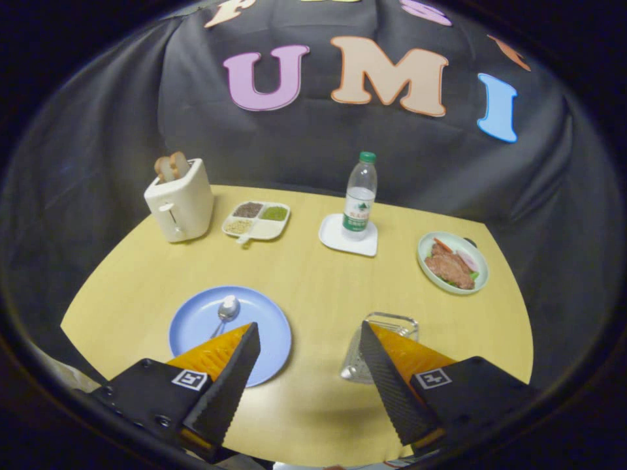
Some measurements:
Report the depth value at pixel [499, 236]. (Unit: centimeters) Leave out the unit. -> 60.9
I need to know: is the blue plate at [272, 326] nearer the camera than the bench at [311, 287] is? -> yep
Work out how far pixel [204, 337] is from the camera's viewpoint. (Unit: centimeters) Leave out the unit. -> 29.3
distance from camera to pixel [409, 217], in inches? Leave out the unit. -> 24.0
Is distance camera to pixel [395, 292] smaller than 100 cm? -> yep
